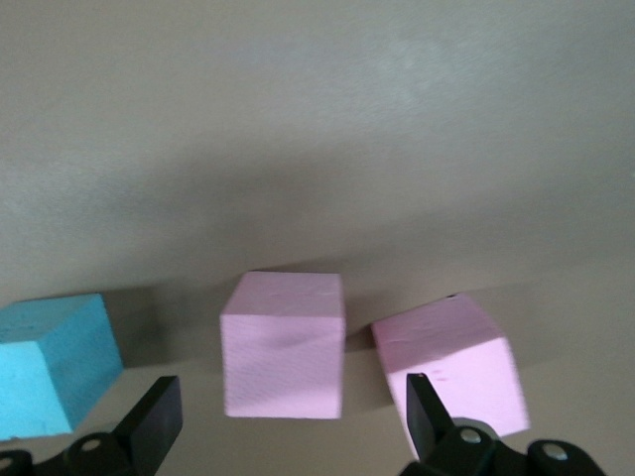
Input: Check whether the pale pink foam cube at x=285, y=342 measures more than 26 millimeters from side to side. (Y/N)
Output: Y
